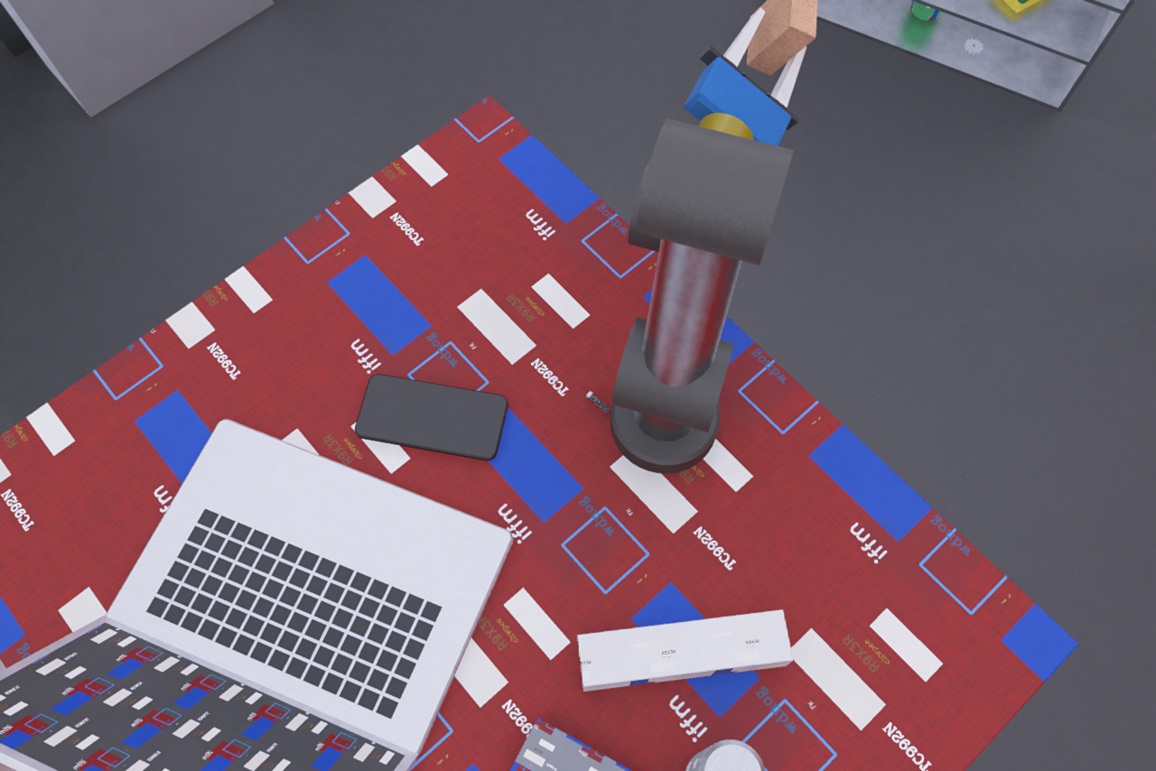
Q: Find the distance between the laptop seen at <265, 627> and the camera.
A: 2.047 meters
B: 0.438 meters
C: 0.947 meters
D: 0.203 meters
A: C
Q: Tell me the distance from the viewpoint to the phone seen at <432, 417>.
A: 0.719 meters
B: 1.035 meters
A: B
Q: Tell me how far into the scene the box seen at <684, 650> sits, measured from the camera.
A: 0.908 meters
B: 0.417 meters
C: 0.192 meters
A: A
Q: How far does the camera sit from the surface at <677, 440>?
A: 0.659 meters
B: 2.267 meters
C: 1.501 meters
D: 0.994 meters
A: D
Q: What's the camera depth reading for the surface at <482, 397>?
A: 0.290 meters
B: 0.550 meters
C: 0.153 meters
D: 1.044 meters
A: D
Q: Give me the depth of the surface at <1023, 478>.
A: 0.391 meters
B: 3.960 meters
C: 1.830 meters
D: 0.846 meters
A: C
